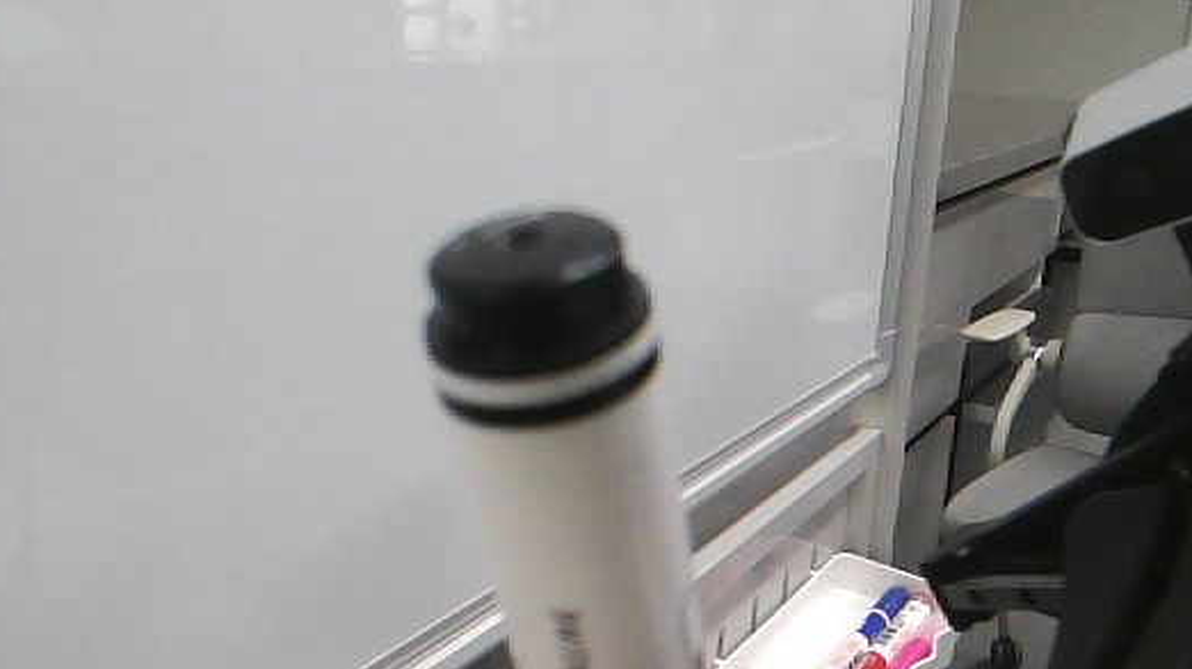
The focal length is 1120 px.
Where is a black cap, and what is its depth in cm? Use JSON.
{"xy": [540, 295], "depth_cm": 6.5}
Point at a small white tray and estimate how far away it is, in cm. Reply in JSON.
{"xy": [830, 608], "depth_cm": 66.0}
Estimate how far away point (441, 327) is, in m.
0.067
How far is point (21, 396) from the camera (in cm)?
22.0
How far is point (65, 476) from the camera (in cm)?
23.1
